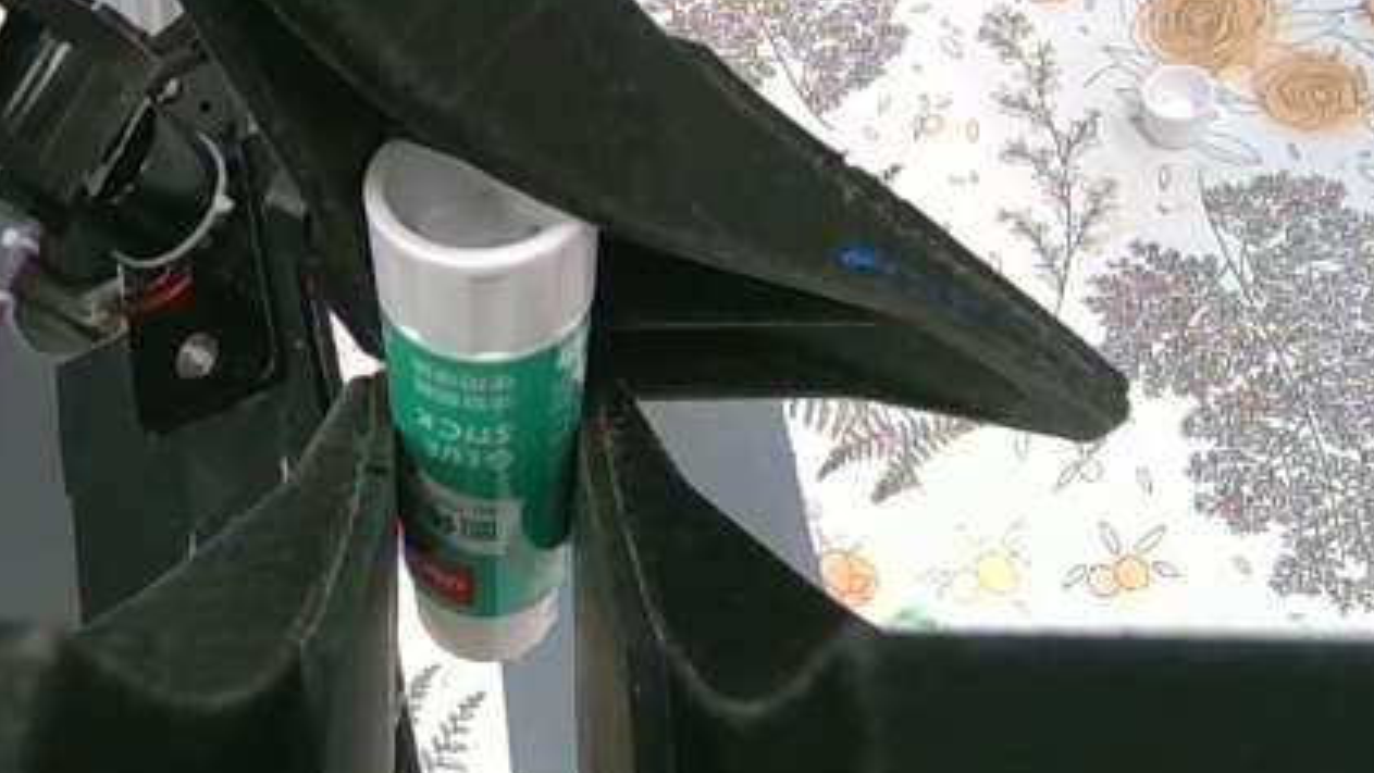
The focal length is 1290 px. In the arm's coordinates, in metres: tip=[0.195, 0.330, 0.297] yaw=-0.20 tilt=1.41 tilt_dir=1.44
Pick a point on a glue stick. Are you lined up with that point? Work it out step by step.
Glue stick: at (484, 272)
Where the gripper would land, going straight down: (498, 400)
Offset right in the picture ≈ 0.018 m
Offset up in the picture ≈ -0.008 m (measured parallel to the ground, though from here the point appears above the landing spot)
Picture right, in the arm's axes = (cos(yaw), sin(yaw)) = (cos(-0.20), sin(-0.20)) = (0.980, -0.199)
Picture up, in the arm's axes = (-sin(yaw), cos(yaw)) = (0.199, 0.980)
Move = offset right × picture right + offset up × picture up = 0.018 × (0.980, -0.199) + (-0.008) × (0.199, 0.980) = (0.016, -0.011) m
Target = tip + move = (0.195, 0.330) + (0.016, -0.011) = (0.211, 0.319) m
Distance to move = √(0.016² + (-0.011)²) = 0.019 m
Lined up (within 0.02 m)? 0.019 < 0.02, so yes
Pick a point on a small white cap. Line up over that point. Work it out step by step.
Small white cap: at (1179, 99)
Where the gripper would land, going straight down: (498, 400)
Offset right in the picture ≈ 0.119 m
Offset up in the picture ≈ 0.184 m
Picture right, in the arm's axes = (cos(yaw), sin(yaw)) = (cos(-0.20), sin(-0.20)) = (0.980, -0.199)
Picture up, in the arm's axes = (-sin(yaw), cos(yaw)) = (0.199, 0.980)
Move = offset right × picture right + offset up × picture up = 0.119 × (0.980, -0.199) + 0.184 × (0.199, 0.980) = (0.153, 0.157) m
Target = tip + move = (0.195, 0.330) + (0.153, 0.157) = (0.348, 0.487) m
Distance to move = √(0.153² + 0.157²) = 0.219 m
Lined up already (within 0.02 m)? 0.219 ≥ 0.02, so no
